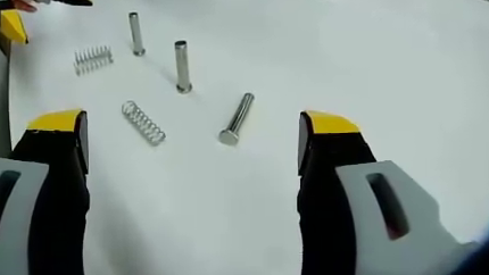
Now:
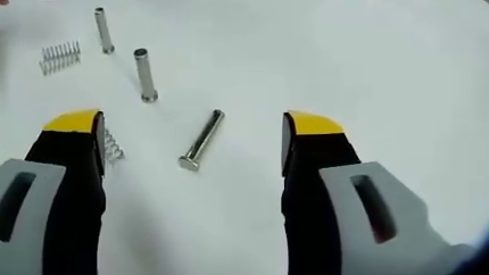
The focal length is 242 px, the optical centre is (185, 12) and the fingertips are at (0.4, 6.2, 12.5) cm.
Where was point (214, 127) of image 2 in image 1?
[247, 107]
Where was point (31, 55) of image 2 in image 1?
[61, 58]
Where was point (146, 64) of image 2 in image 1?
[184, 55]
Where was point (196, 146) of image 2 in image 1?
[233, 121]
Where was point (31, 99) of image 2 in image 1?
[65, 97]
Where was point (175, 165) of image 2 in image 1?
[214, 140]
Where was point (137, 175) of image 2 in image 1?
[179, 153]
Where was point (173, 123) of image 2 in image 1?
[208, 107]
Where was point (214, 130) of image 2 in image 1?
[247, 109]
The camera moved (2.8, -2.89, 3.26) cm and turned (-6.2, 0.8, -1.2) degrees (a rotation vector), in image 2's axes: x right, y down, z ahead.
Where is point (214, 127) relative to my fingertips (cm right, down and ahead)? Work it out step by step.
Same point in image 1: (247, 107)
Lens distortion: large, but it mostly cancels out here
Without the rotation = (247, 107) rotated by (6.2, -0.8, 1.2) degrees = (240, 79)
Shift in y = 79 - 127 = -48 px
Pixels from centre = 79 - 12 = 67 px
Depth = (focal length · move down - pixels from centre · move ahead) / shift = (242 · (-2.89) - 67 · 3.26) / (-48) = (-699.38 - 218.42) / (-48) = -917.8 / (-48) = 19.1 cm
Right of the camera ≈ 2.5 cm
Down from the camera ≈ 10.0 cm
From the fingertips = (right, down, depth) - fingertips = (2.5, 10.0, 19.1) - (0.4, 6.2, 12.5) = (2.1, 3.8, 6.6) cm
Between the fingers? no
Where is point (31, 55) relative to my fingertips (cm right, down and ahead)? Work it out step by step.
Same point in image 1: (61, 58)
Lens distortion: too large to triangulate
Depth ≈ 27.8 cm
Right of the camera ≈ -21.0 cm
Down from the camera ≈ 5.8 cm
From the fingertips = (right, down, depth) - fingertips = (-21.0, 5.8, 27.8) - (0.4, 6.2, 12.5) = (-21.4, -0.4, 15.3) cm
Between the fingers? no
